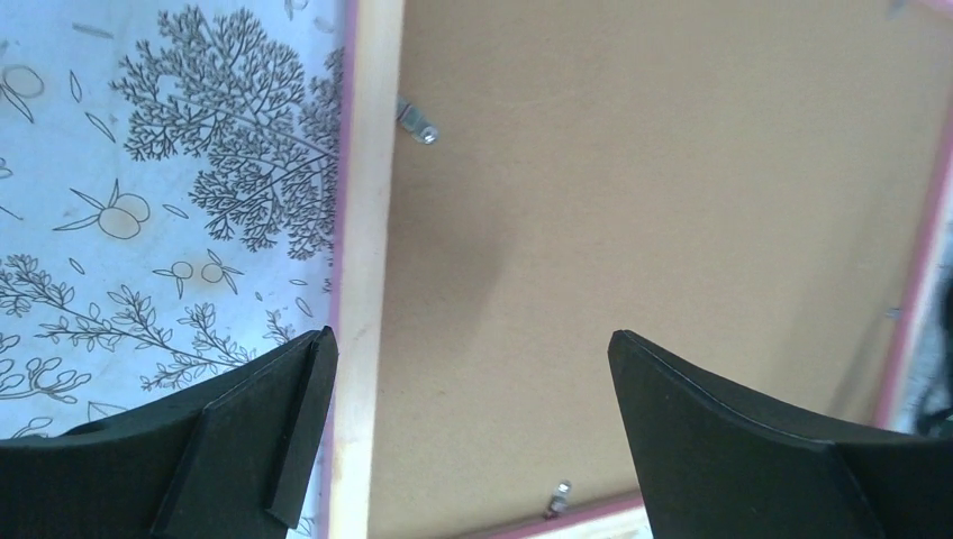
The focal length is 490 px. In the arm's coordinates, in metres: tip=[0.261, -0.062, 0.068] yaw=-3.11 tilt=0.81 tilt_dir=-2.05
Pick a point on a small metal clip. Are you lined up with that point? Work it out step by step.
Small metal clip: pixel (411, 118)
Going straight down, the gripper lands at: (411, 297)
Gap right in the image ~ 0.000 m
Gap up in the image ~ 0.070 m
Image right, in the arm's axes = (cos(yaw), sin(yaw)) = (cos(-3.11), sin(-3.11)) = (-1.000, -0.032)
Image up, in the arm's axes = (-sin(yaw), cos(yaw)) = (0.032, -1.000)
Move = gap right * image right + gap up * image up = 0.000 * (-1.000, -0.032) + 0.070 * (0.032, -1.000) = (0.002, -0.070) m
Goal = tip + move = (0.261, -0.062) + (0.002, -0.070) = (0.263, -0.132) m
Length of the move = sqrt(0.002**2 + (-0.070)**2) = 0.070 m
Lined up (within 0.02 m)? 0.070 >= 0.02, so no
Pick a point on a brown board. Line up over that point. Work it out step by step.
Brown board: pixel (666, 185)
Going straight down, the gripper lands at: (411, 297)
Gap right in the image ~ 0.135 m
Gap up in the image ~ 0.046 m
Image right, in the arm's axes = (cos(yaw), sin(yaw)) = (cos(-3.11), sin(-3.11)) = (-1.000, -0.032)
Image up, in the arm's axes = (-sin(yaw), cos(yaw)) = (0.032, -1.000)
Move = gap right * image right + gap up * image up = 0.135 * (-1.000, -0.032) + 0.046 * (0.032, -1.000) = (-0.134, -0.050) m
Goal = tip + move = (0.261, -0.062) + (-0.134, -0.050) = (0.127, -0.112) m
Length of the move = sqrt((-0.134)**2 + (-0.050)**2) = 0.143 m
Already lined up (within 0.02 m)? 0.143 >= 0.02, so no
